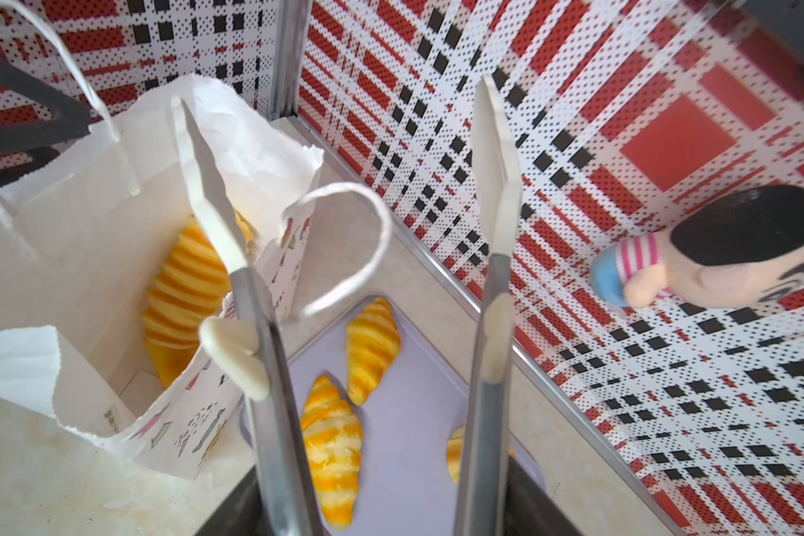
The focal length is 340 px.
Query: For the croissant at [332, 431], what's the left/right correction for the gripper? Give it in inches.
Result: 2.2 in left
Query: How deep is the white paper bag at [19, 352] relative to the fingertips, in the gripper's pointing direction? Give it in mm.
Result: Roughly 59 mm
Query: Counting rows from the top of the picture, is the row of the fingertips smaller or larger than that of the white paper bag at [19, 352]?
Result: Larger
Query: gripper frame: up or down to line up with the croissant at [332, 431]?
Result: Down
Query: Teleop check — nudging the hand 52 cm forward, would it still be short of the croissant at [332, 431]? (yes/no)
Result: No
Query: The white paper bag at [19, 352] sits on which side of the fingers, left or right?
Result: Left
